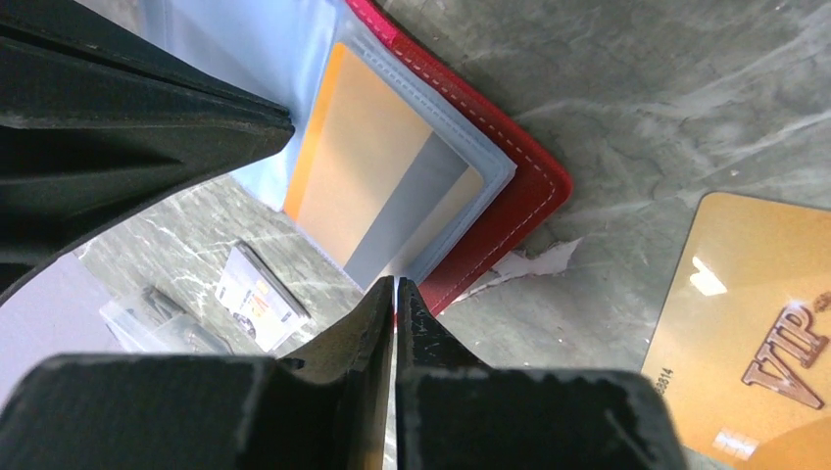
Query: If you read the photo like a line of English text, does the gold VIP card at pixel (x=737, y=366) come after or before the middle?
Result: After
Query: If this image were displayed normally, would the gold VIP card at pixel (x=737, y=366) show up on the right or left half?
Result: Right
